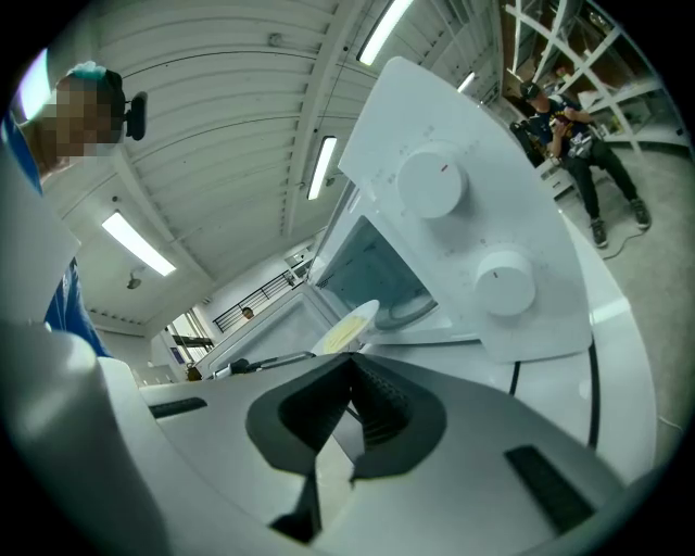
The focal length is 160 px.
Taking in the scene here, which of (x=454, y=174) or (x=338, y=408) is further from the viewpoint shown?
(x=338, y=408)

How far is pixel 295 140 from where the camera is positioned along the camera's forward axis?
176.9cm

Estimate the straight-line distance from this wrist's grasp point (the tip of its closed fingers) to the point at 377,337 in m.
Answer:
0.251

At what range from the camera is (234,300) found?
3.570m

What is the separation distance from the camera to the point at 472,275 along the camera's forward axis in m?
0.103

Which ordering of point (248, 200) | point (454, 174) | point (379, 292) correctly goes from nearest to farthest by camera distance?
point (454, 174) → point (379, 292) → point (248, 200)

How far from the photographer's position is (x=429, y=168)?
7.1 cm

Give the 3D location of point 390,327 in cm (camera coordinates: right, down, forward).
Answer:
(7.8, 10.1, 29.7)

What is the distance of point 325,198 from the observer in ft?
11.106

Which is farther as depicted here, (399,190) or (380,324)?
(380,324)

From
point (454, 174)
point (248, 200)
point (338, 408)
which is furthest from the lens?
point (248, 200)

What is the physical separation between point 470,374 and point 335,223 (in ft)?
0.831

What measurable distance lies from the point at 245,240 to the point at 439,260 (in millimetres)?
3456

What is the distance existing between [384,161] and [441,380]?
13.5 cm

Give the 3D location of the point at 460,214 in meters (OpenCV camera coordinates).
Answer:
(0.068, -0.036, 0.085)

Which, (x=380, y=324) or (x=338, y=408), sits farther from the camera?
(x=380, y=324)

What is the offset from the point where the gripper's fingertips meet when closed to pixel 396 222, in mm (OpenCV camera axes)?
(44, -94, 15)

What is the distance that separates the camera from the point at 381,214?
16.6cm

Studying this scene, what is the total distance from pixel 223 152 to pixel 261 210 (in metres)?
1.267

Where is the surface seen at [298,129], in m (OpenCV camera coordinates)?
(-0.650, -1.841, 1.633)

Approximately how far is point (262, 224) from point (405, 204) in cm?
331.5

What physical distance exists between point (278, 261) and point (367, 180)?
4.074 m

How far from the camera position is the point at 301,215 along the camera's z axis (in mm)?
3316

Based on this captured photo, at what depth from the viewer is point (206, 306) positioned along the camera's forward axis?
142.49 inches

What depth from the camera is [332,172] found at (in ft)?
9.507

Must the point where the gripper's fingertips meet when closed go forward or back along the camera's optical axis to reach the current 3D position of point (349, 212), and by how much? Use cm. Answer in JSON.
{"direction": "forward", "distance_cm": 9.0}

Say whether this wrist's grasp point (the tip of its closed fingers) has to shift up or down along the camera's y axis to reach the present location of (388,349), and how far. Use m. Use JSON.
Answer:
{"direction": "down", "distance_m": 0.103}
